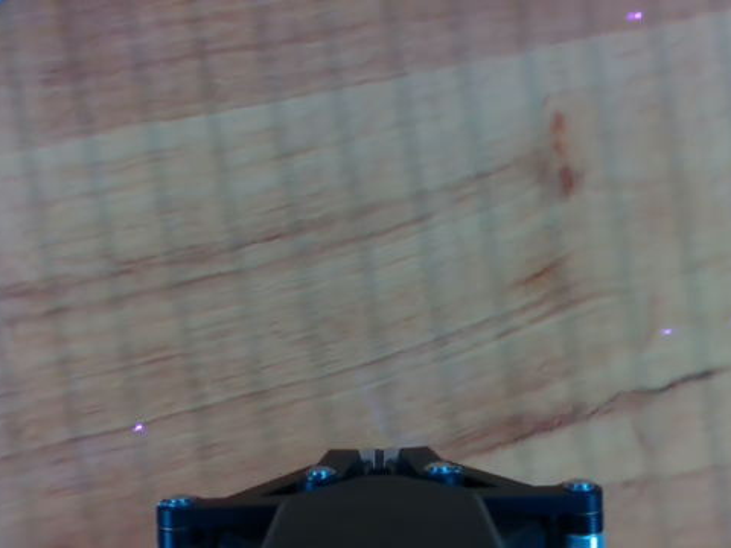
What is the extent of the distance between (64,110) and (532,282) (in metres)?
0.32

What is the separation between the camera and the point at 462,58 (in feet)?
1.41

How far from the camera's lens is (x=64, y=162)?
0.45 m

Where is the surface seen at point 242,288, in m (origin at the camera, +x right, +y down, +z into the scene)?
(-0.078, 0.009, 0.442)

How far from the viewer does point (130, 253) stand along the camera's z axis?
445mm

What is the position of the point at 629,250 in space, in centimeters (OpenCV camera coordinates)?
(16.6, -1.5, 42.8)

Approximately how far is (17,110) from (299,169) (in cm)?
18.3

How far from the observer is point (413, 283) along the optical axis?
43.6 cm

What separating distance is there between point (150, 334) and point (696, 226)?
1.155 ft

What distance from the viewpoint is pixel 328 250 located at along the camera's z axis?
439 millimetres

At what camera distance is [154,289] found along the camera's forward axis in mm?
445

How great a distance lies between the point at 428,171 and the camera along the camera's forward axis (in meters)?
0.43

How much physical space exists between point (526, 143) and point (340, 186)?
0.12 metres

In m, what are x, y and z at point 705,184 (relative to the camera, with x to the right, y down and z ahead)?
(0.212, -0.055, 0.424)

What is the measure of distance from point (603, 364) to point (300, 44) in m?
0.28

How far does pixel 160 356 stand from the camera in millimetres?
446

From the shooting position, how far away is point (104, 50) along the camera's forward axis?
443mm

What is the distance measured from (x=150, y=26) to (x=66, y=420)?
0.26 meters
